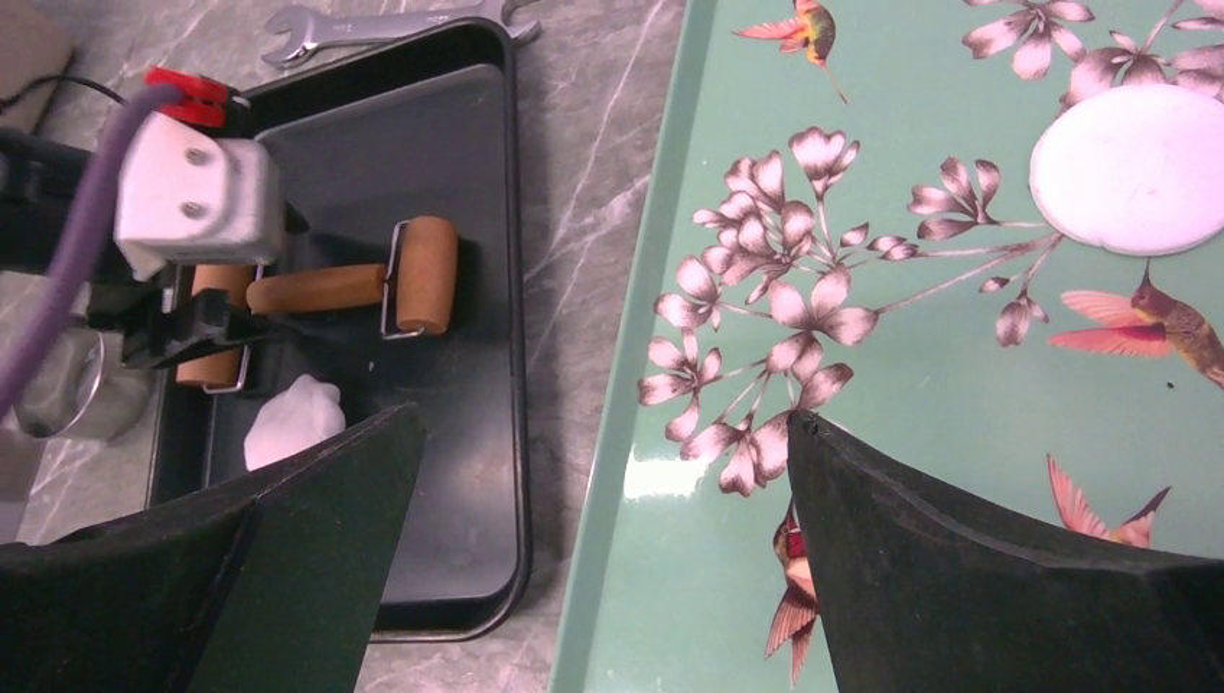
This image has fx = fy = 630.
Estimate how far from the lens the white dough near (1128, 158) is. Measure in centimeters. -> It's about 25.4 cm away.
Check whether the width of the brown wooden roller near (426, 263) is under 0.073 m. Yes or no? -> Yes.
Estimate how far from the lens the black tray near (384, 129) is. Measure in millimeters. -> About 402 mm from the camera.
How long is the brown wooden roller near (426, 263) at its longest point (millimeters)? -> Roughly 63 mm.
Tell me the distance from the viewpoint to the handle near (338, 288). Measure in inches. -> The depth is 13.9 in.
